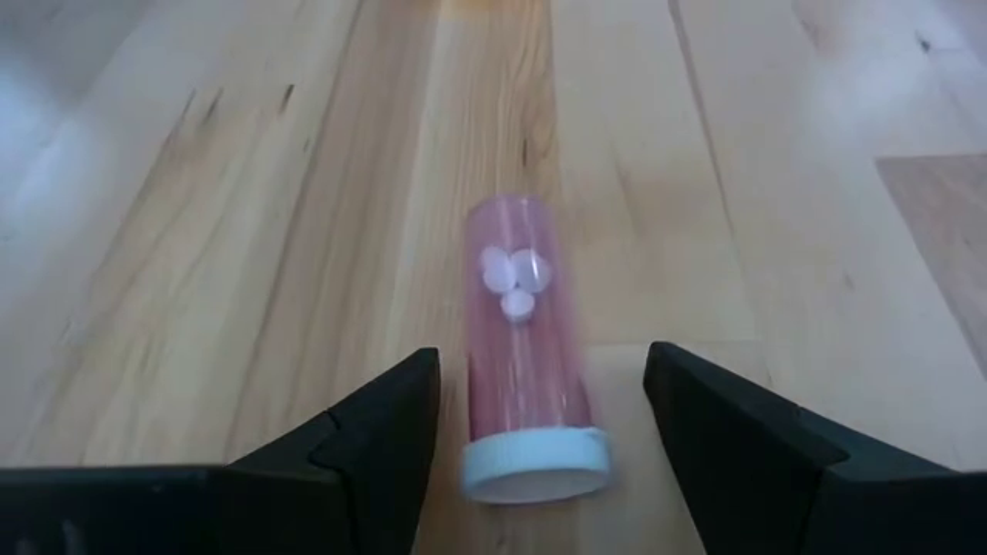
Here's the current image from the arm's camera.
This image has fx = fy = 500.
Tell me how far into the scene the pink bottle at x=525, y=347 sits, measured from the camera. approx. 9.0 cm
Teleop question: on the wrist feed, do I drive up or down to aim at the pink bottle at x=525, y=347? up
